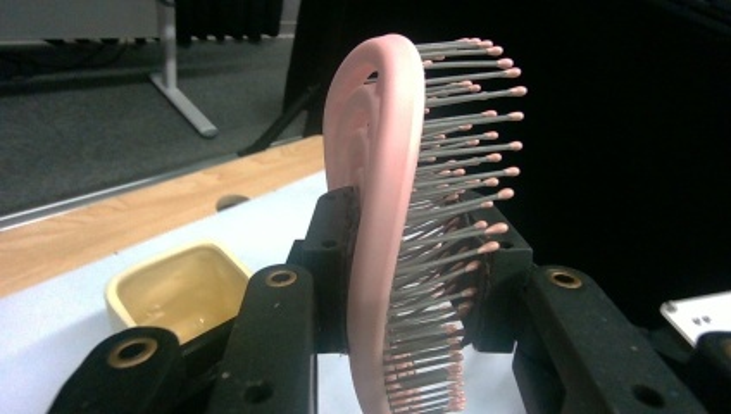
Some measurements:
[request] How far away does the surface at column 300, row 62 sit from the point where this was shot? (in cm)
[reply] It's roughly 145.1 centimetres from the lens.
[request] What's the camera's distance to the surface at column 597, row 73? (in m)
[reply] About 0.789 metres.
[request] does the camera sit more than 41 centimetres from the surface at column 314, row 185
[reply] Yep
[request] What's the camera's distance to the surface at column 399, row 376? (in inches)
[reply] The surface at column 399, row 376 sits about 3.4 inches away.
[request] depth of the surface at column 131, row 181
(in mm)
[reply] I'd estimate 1253 millimetres.
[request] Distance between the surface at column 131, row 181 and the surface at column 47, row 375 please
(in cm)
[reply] The distance is about 113.4 centimetres.
